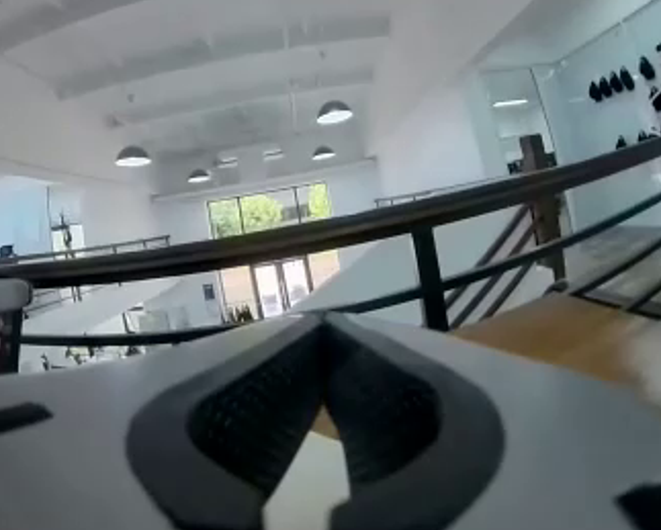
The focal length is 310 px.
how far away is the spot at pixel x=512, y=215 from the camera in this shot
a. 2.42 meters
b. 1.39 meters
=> a
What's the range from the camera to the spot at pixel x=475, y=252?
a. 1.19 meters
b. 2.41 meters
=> b
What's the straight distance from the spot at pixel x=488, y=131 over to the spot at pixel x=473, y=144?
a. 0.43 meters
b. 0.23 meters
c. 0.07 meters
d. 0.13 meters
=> b
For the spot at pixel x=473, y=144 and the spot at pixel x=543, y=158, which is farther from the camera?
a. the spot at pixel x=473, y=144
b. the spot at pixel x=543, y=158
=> a
